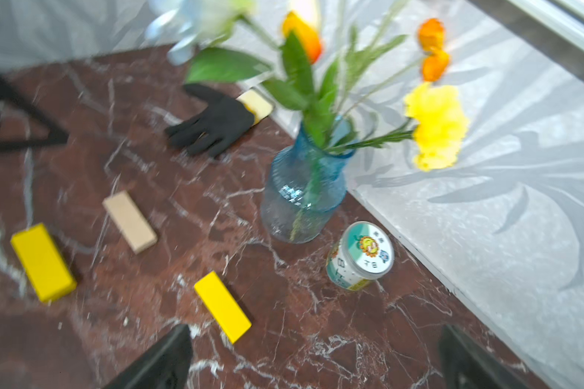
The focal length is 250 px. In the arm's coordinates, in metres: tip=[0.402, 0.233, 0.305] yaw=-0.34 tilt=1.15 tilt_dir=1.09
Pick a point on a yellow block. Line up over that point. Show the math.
Yellow block: at (51, 280)
Spot straight below the gripper: (245, 381)
Error right in the picture ≈ -0.244 m
Error up in the picture ≈ 0.083 m
Picture right, in the arm's axes = (cos(yaw), sin(yaw)) = (cos(-0.34), sin(-0.34)) = (0.943, -0.333)
Picture up, in the arm's axes = (-sin(yaw), cos(yaw)) = (0.333, 0.943)
Move = error right × picture right + error up × picture up = -0.244 × (0.943, -0.333) + 0.083 × (0.333, 0.943) = (-0.202, 0.160) m
Target = tip + move = (0.402, 0.233) + (-0.202, 0.160) = (0.200, 0.393) m
Length of the move = √((-0.202)² + 0.160²) = 0.258 m
Lined up to begin with (within 0.02 m)? 0.258 ≥ 0.02, so no
